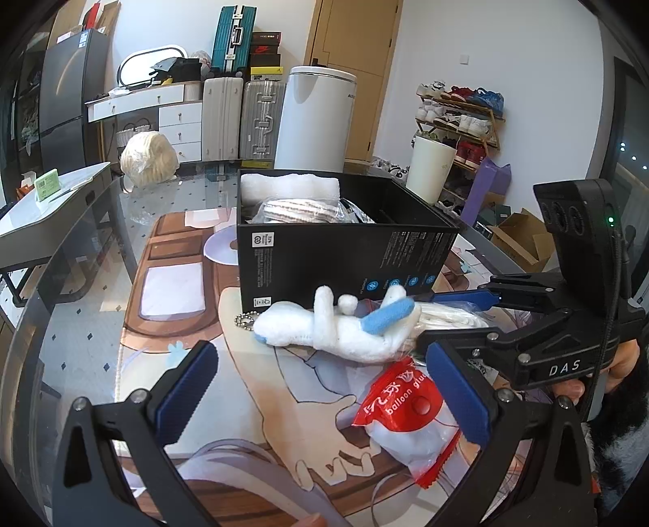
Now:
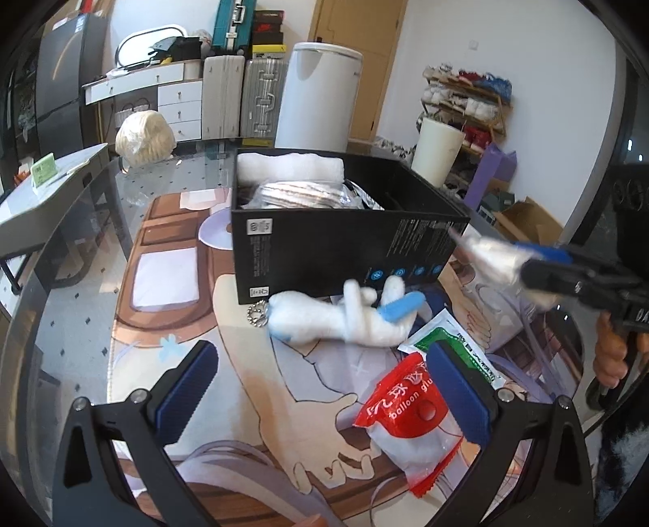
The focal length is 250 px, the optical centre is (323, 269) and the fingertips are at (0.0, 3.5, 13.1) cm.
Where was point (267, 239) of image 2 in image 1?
[269, 251]
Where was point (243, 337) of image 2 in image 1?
[247, 343]
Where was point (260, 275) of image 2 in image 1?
[263, 285]
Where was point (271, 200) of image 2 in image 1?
[272, 216]
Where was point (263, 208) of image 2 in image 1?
[266, 223]
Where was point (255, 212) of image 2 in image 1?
[259, 226]
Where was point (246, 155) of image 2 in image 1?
[248, 175]
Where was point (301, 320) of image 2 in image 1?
[301, 326]
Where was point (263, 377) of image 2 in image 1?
[266, 380]
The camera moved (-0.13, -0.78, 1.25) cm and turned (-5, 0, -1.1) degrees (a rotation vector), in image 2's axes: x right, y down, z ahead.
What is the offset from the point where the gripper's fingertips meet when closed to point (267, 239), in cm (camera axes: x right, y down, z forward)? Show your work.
Match in image 1: (269, 251)
Lens distortion: small
Without the rotation = (269, 251) rotated by (5, 0, 1.1) degrees = (269, 228)
Disparity in y = 228 − 239 = -11 px
Pixels from centre = 228 − 269 = -41 px
Depth = (focal length × move down − pixels from centre × move ahead) / disparity = (250 × (-0.78) − (-41) × 1.25) / (-11) = (-195 − (-51.25)) / (-11) = -143.75 / (-11) = 13.1 cm
Right of the camera = (x − centre x) × depth / focal length = (267 − 323) × 13.1 / 250 = -2.9 cm
Down from the camera = (y − centre y) × depth / focal length = (239 − 269) × 13.1 / 250 = -1.6 cm
From the fingertips = (right, down, depth) − fingertips = (-2.9, -1.6, 13.1) − (0.0, 3.5, 13.1) = (-2.9, -5.1, 0.0) cm
Between the fingers? no
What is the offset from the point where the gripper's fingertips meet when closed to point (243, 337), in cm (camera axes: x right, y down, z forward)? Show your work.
Match in image 1: (247, 343)
Lens distortion: too large to triangulate
Estimated depth ≈ 14.9 cm
Right of the camera ≈ -5.0 cm
Down from the camera ≈ 4.3 cm
From the fingertips = (right, down, depth) − fingertips = (-5.0, 4.3, 14.9) − (0.0, 3.5, 13.1) = (-5.0, 0.8, 1.8) cm
Between the fingers? no
